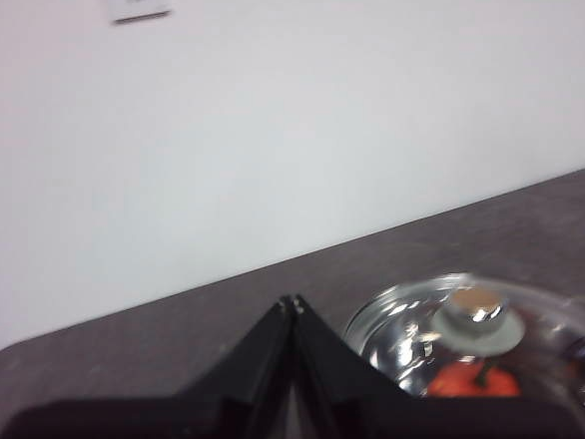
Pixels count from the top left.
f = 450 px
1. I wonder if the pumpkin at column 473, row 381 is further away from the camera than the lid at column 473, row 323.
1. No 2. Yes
2
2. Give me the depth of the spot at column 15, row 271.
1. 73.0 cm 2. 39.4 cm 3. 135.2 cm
1
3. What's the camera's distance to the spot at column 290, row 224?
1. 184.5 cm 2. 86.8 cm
2
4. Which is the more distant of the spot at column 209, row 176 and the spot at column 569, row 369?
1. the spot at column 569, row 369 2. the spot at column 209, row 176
2
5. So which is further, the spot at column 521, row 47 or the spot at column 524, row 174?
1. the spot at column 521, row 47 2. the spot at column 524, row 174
2
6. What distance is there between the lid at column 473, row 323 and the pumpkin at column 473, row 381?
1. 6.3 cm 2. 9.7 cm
2
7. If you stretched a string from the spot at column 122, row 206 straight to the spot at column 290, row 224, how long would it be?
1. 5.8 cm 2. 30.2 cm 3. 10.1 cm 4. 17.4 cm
2
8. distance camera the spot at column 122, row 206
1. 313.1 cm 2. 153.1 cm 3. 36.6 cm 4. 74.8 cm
4
